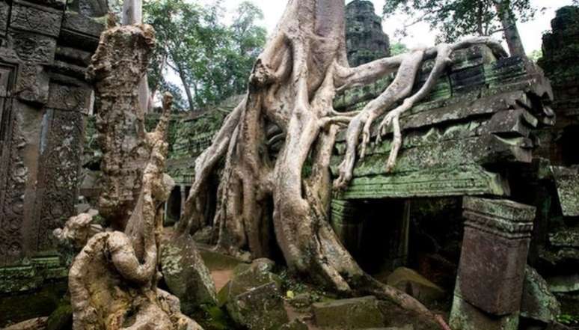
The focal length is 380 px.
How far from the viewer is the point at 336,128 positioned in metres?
4.99

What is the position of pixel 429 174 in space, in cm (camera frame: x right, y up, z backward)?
(131, -9, -351)

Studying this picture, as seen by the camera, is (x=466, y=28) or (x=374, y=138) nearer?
(x=374, y=138)

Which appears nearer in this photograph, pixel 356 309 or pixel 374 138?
pixel 356 309

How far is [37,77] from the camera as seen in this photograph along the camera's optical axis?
9.59ft

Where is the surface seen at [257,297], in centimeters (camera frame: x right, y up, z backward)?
(-26, -106, -302)

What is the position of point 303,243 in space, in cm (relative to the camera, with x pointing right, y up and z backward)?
(16, -89, -427)

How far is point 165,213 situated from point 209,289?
630 cm

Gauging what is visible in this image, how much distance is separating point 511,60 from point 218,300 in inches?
141

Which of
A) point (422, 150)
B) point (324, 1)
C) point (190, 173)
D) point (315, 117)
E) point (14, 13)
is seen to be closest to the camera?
point (14, 13)

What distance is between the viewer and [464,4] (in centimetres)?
871

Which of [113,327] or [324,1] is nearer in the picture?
[113,327]

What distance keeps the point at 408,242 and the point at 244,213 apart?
7.89 feet

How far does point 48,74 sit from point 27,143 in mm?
570

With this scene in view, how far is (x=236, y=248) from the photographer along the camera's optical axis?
5301 mm

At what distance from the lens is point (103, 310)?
80.5 inches

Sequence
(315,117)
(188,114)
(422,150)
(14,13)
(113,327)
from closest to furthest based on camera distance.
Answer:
(113,327)
(14,13)
(422,150)
(315,117)
(188,114)

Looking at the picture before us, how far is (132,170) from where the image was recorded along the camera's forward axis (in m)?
2.51

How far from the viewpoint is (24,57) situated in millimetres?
2883

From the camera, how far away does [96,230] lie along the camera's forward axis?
3.14m

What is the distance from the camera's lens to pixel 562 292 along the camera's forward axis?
3773 mm

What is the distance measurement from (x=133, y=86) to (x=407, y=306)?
118 inches

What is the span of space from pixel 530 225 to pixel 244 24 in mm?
19841
